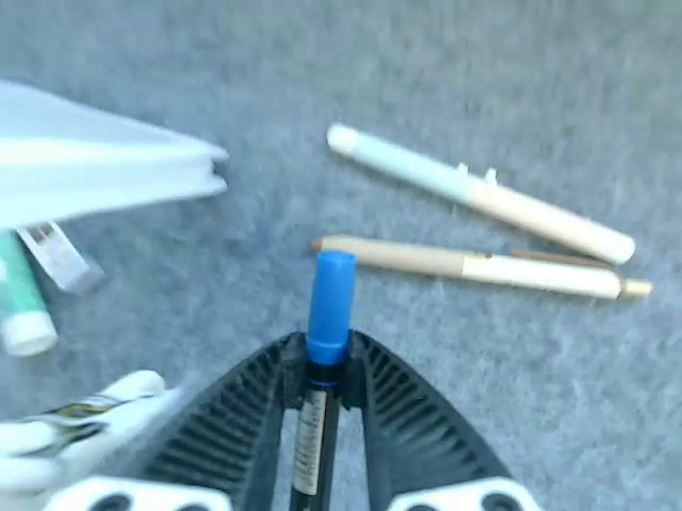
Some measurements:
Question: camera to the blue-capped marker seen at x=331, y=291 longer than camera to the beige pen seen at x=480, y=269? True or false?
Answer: False

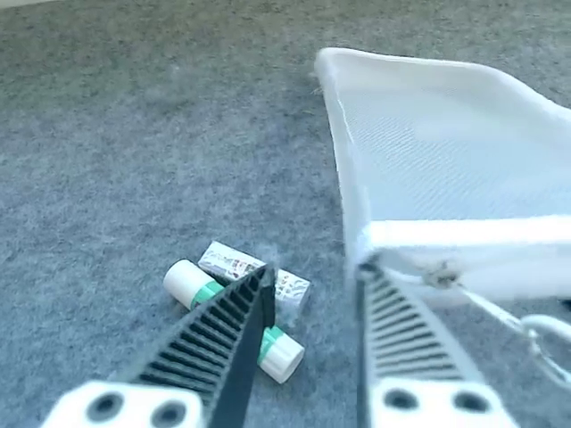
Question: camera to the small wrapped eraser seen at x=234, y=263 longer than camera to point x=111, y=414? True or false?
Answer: True

